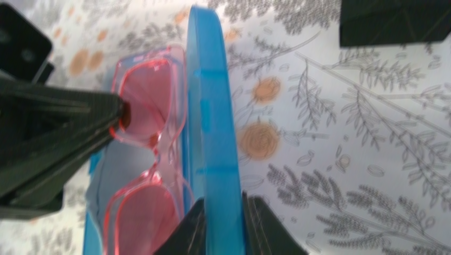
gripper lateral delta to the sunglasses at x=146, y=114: 1.8 in left
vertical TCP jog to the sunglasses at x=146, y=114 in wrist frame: 1.0 in up
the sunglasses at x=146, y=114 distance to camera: 4.9 in
